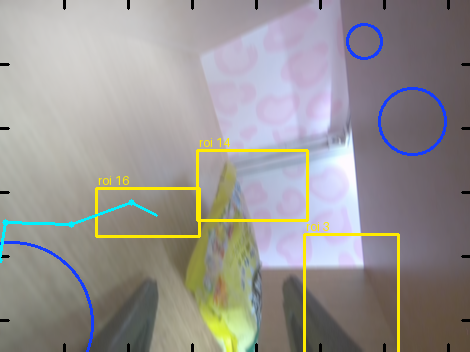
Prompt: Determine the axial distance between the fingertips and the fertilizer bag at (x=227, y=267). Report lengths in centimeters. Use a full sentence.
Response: Along the tool axis, the fertilizer bag at (x=227, y=267) sits beyond the tool tip by 3 centimetres.

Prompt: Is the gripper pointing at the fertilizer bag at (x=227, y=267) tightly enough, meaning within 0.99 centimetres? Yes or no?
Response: no

